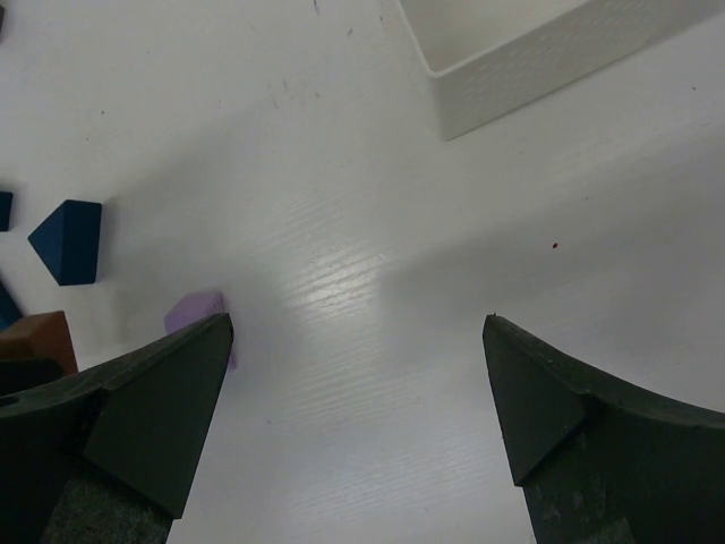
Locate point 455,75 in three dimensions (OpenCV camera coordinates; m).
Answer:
(0.031, -0.073, 0.167)

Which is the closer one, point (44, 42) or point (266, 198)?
point (266, 198)

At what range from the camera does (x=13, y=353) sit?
0.807 ft

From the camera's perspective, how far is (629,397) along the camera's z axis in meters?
0.080

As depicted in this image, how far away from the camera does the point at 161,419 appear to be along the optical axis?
102mm

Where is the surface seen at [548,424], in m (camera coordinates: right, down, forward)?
(0.038, 0.033, 0.095)

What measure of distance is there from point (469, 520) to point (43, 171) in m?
0.374

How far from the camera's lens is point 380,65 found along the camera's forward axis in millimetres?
267

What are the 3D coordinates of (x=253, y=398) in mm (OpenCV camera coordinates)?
(-79, 85, 292)

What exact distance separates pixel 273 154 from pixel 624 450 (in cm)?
25.9

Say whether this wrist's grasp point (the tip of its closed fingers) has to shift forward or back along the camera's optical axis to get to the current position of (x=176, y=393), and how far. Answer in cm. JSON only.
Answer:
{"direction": "back", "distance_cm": 4.0}

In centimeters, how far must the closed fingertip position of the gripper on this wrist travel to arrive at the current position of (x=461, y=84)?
10.6

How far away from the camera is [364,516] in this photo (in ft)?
0.920

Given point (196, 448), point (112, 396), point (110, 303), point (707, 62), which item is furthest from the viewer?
point (110, 303)

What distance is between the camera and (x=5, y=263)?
32.7cm

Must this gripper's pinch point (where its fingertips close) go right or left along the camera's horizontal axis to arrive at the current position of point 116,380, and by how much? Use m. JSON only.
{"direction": "left", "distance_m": 0.045}

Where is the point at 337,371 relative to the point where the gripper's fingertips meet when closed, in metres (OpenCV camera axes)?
(-0.017, 0.045, 0.131)

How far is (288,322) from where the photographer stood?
0.285 metres

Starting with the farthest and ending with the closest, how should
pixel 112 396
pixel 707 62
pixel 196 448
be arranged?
pixel 707 62
pixel 196 448
pixel 112 396

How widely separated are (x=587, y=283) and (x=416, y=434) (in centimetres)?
13.4

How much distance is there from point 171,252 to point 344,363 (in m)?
0.139

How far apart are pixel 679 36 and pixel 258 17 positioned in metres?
0.243

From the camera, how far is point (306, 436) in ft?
0.937

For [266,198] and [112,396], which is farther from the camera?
[266,198]

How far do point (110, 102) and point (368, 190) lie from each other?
194mm

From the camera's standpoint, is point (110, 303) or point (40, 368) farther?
point (110, 303)

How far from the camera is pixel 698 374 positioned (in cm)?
24.0
